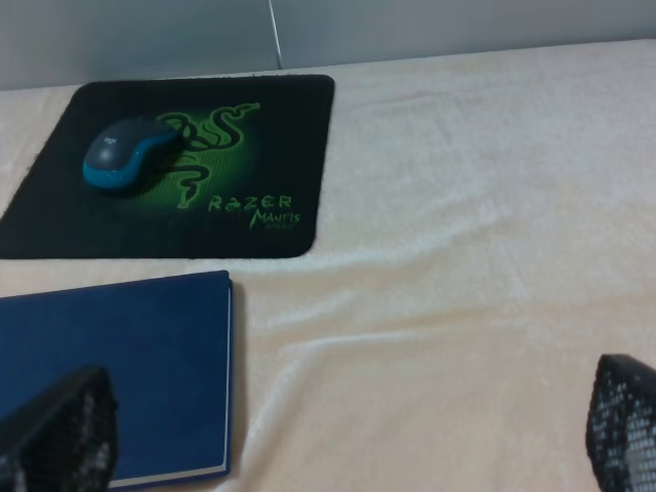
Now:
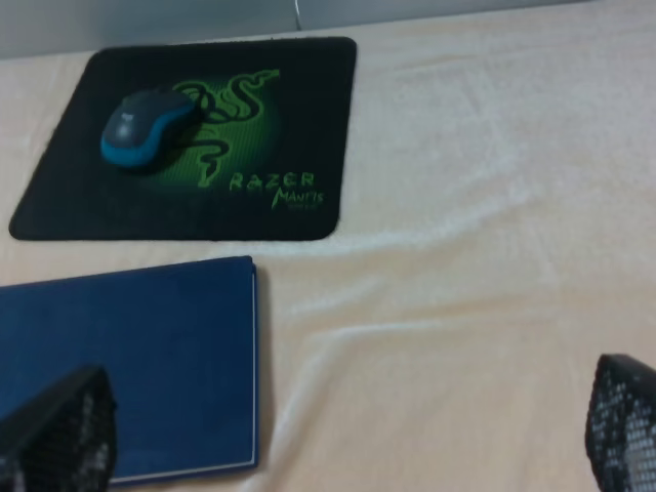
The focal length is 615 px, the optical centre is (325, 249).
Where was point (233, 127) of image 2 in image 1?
[213, 154]
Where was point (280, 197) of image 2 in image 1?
[258, 217]
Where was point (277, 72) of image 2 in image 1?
[257, 105]
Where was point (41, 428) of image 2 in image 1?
on the gripper
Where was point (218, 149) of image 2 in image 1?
[199, 174]
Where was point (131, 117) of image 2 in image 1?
[114, 141]
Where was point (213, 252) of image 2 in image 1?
[190, 268]
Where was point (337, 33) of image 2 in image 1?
[316, 71]
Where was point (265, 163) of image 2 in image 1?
[245, 187]
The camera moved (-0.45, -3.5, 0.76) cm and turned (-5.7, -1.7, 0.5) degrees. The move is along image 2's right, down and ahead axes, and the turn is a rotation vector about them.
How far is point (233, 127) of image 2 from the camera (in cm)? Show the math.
In image 1: (213, 154)
Lens distortion: small
With the camera's turn undone = (213, 154) rotated by (5.7, 1.7, -0.5) degrees = (229, 92)
Shift in y = 92 - 127 = -35 px
Pixels from centre = 92 - 249 = -157 px
Depth = (focal length · move down - pixels from centre · move ahead) / shift = (615 · (-3.5) - (-157) · 0.76) / (-35) = (-2152.5 - (-119.32)) / (-35) = -2033.18 / (-35) = 58.1 cm
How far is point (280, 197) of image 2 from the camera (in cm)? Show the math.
In image 1: (258, 217)
Lens distortion: small
With the camera's turn undone = (258, 217) rotated by (5.7, 1.7, -0.5) degrees = (275, 156)
Shift in y = 156 - 197 = -41 px
Pixels from centre = 156 - 249 = -93 px
Depth = (focal length · move down - pixels from centre · move ahead) / shift = (615 · (-3.5) - (-93) · 0.76) / (-41) = (-2152.5 - (-70.68)) / (-41) = -2081.82 / (-41) = 50.8 cm
